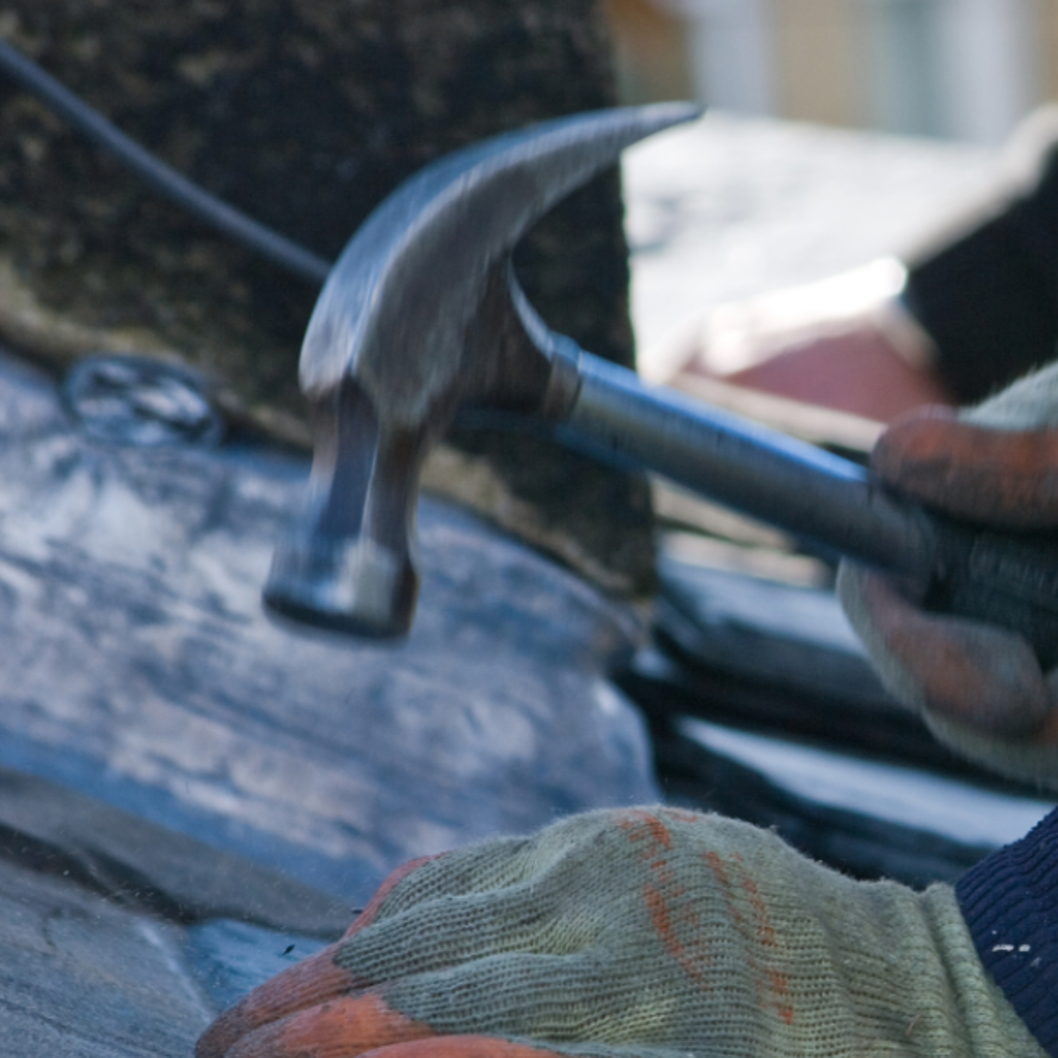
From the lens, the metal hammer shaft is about 81.6 centimetres away.
